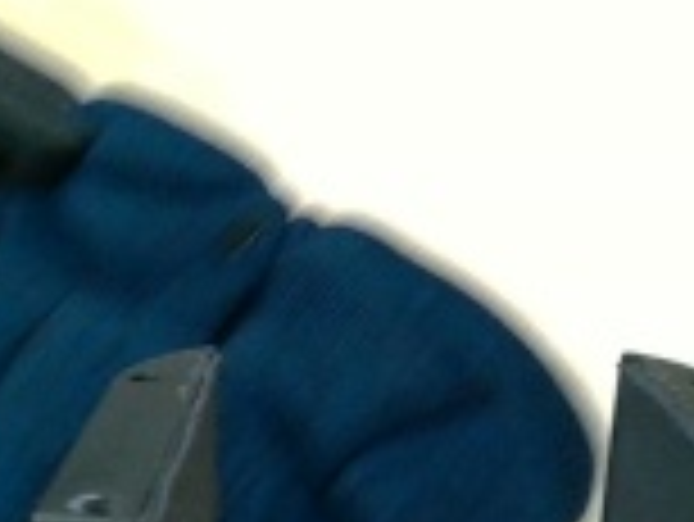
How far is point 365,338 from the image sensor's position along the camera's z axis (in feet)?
0.569

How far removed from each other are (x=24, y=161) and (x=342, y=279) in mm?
85

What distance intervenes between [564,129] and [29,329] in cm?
13.7

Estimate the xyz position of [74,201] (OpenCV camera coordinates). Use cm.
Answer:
(-6.0, -1.3, 21.6)

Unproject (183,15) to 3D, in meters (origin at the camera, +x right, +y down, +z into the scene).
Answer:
(-0.047, -0.070, 0.289)

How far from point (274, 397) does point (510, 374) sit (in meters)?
0.042

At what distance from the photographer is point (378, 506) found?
0.151 m

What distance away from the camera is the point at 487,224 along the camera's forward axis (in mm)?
230

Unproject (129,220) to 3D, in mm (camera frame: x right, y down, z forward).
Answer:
(-46, -8, 210)

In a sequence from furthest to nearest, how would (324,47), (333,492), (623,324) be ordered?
(324,47) > (623,324) > (333,492)

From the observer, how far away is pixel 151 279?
0.196 meters

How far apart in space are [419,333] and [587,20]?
135mm

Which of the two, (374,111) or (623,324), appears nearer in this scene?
(623,324)

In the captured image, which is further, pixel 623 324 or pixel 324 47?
pixel 324 47

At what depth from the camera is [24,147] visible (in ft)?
0.725

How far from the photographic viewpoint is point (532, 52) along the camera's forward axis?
0.875ft

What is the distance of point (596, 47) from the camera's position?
0.265m

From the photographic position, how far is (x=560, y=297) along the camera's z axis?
21.5 centimetres

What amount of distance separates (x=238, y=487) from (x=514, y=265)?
0.094 metres

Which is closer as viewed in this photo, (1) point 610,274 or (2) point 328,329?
(2) point 328,329

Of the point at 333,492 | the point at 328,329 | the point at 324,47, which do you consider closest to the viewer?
the point at 333,492

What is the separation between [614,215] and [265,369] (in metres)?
0.098

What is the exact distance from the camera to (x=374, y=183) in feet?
0.789
